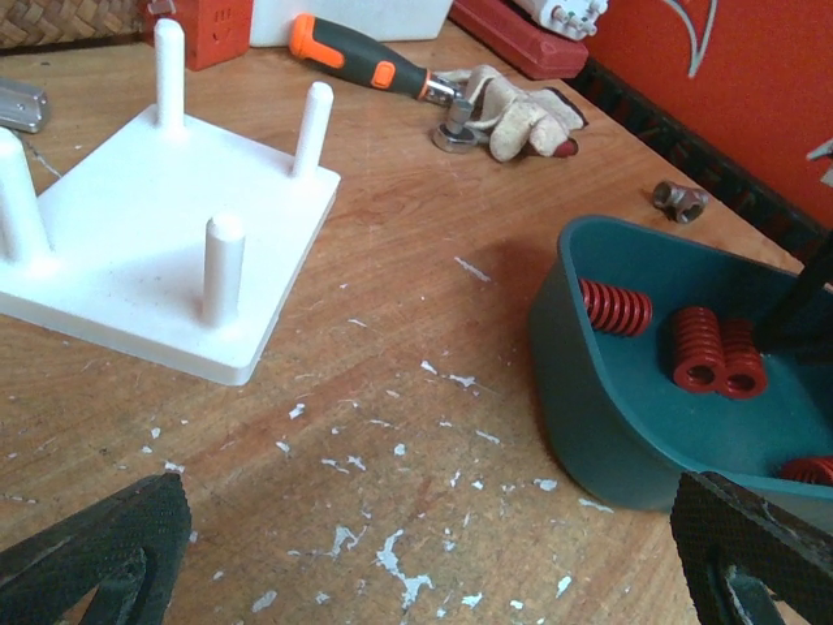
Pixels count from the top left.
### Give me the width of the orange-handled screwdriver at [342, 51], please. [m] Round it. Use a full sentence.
The estimated width of the orange-handled screwdriver at [342, 51] is 0.03m.

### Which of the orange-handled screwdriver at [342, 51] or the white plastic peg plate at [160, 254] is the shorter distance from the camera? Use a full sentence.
Out of the orange-handled screwdriver at [342, 51] and the white plastic peg plate at [160, 254], closest to the camera is the white plastic peg plate.

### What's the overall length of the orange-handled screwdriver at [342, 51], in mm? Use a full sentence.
Measured along its longest side, the orange-handled screwdriver at [342, 51] is about 150mm.

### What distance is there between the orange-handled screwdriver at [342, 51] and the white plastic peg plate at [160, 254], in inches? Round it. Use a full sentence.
A straight line from the orange-handled screwdriver at [342, 51] to the white plastic peg plate at [160, 254] would be 10in long.

